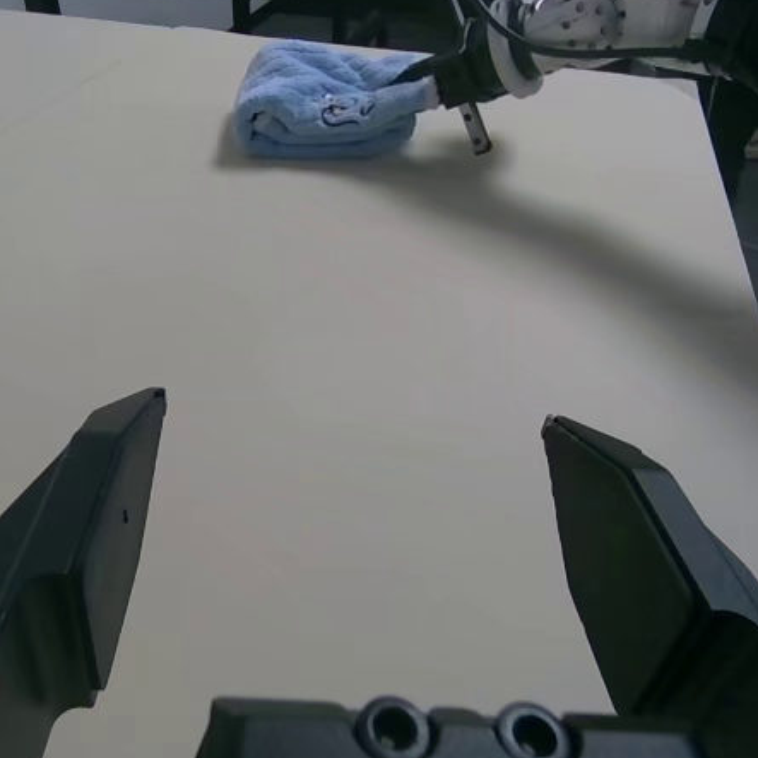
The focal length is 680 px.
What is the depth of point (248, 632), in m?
0.249
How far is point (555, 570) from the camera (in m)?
0.264
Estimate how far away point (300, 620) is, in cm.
25.3
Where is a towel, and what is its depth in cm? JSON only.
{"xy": [317, 100], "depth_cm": 52.9}
